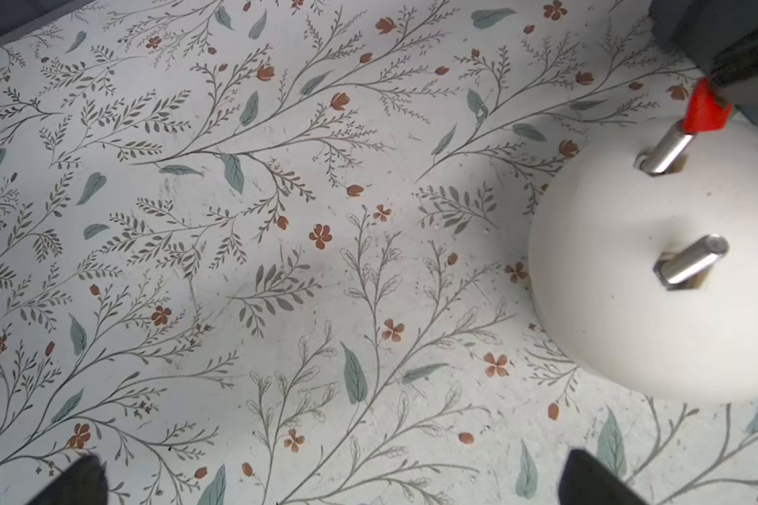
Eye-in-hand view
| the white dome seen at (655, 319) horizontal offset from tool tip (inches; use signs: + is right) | 5 |
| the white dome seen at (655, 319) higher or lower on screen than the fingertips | higher |
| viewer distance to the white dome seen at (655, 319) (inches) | 7 |
